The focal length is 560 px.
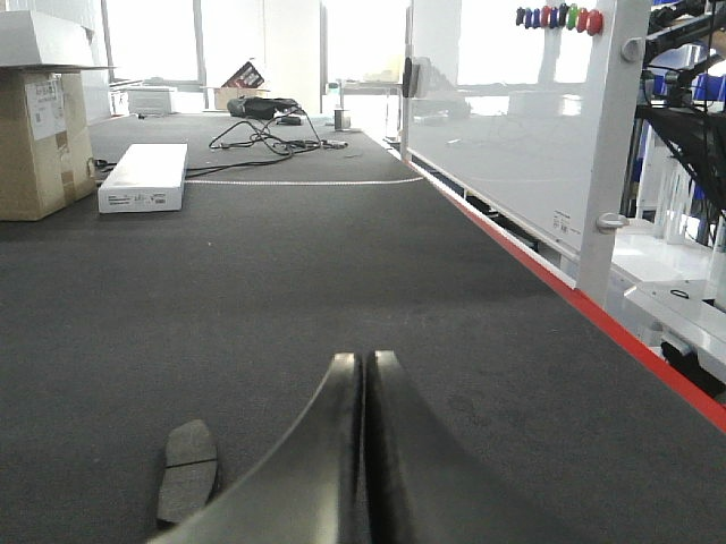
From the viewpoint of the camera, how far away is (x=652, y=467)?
1.292 feet

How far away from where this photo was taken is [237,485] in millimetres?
77

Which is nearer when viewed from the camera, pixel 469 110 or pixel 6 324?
pixel 6 324

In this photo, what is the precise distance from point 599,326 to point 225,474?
1.384 feet

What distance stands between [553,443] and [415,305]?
0.866 feet

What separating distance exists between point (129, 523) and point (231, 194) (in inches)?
36.54

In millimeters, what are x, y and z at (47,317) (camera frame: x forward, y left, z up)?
(605, 338, -69)

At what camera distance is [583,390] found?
48.6 cm

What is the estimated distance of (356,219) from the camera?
3.381 feet

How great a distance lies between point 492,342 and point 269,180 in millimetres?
915

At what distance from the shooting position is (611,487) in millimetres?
374

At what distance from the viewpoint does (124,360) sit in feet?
1.705

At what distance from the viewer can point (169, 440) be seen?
0.393 meters

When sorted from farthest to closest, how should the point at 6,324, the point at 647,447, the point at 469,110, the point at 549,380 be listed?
1. the point at 469,110
2. the point at 6,324
3. the point at 549,380
4. the point at 647,447

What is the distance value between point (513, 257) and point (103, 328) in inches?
21.77

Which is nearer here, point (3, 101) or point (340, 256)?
point (340, 256)

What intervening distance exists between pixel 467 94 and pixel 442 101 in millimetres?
206

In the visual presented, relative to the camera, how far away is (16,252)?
2.660 ft

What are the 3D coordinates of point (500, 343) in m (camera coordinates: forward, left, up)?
(0.566, -0.140, -0.091)

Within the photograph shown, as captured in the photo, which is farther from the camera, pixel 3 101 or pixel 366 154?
pixel 366 154

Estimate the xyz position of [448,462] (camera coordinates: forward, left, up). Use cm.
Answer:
(8.1, -1.2, -3.0)

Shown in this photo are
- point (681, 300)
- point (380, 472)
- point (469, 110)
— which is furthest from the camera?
point (681, 300)

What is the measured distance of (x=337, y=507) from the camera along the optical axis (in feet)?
0.228
